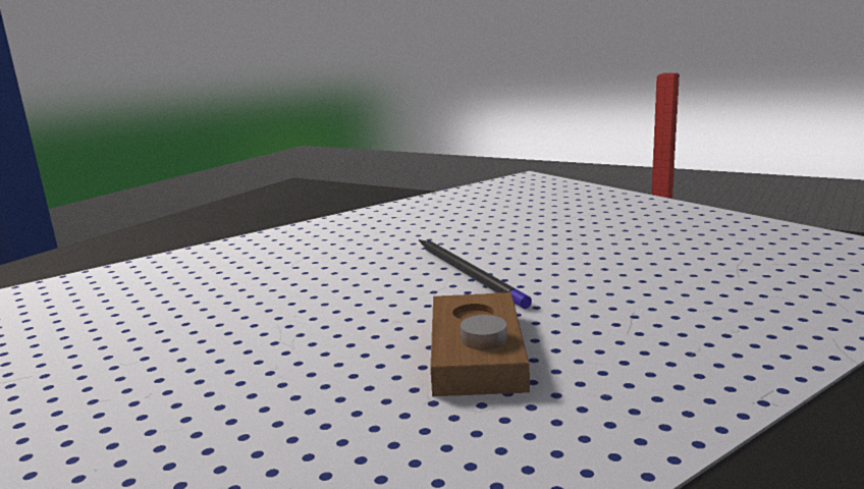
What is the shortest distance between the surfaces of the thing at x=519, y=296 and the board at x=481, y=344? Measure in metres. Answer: 0.009
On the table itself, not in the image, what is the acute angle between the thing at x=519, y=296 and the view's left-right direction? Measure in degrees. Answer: 64
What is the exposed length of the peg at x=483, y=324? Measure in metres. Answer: 0.007
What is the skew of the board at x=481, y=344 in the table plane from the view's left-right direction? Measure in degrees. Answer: 89
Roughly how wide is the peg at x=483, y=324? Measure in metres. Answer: 0.021
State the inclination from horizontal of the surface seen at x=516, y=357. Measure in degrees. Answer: 0
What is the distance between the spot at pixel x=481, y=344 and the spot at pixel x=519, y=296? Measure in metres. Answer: 0.079
